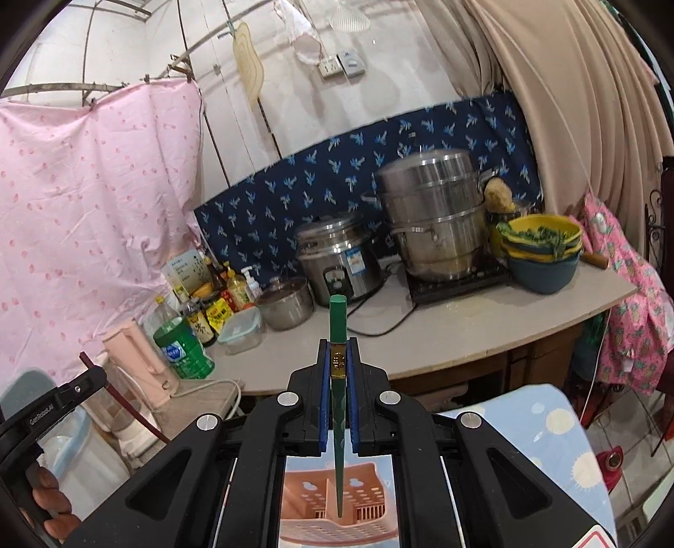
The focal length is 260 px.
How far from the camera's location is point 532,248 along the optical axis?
458 millimetres

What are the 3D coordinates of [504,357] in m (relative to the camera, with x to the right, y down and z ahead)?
(0.434, 0.194, 0.565)

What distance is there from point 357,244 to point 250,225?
539 millimetres

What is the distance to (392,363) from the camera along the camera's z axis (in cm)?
51.0

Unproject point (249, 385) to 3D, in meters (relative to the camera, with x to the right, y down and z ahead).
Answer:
(-0.223, 0.255, 0.591)

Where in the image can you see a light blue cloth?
(543,425)

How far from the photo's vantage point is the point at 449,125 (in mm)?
757

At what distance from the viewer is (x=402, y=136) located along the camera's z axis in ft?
2.631

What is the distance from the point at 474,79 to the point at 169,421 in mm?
1475

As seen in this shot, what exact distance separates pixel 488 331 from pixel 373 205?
24.64 inches

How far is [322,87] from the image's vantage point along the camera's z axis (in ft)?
2.802

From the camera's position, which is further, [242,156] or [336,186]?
[242,156]

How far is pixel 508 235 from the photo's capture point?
52.7 cm

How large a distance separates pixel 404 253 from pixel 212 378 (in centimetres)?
65.0

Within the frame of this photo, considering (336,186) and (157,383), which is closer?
(157,383)

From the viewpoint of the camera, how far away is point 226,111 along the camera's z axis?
0.927m

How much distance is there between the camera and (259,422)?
0.061 meters

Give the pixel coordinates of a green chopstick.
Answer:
(338, 405)

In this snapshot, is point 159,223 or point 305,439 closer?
point 305,439
